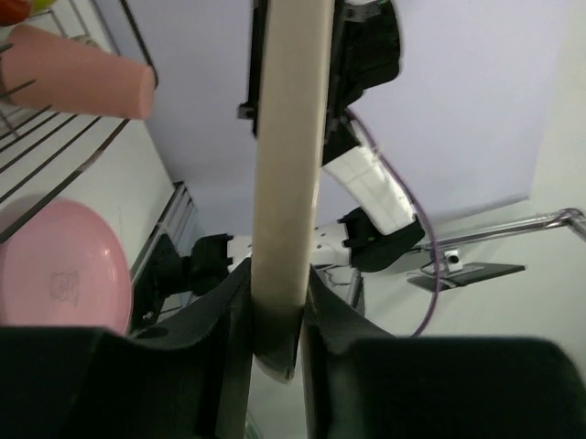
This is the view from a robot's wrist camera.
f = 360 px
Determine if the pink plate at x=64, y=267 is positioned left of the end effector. yes
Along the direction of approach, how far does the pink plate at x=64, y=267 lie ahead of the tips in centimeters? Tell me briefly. 14.4 cm or so.
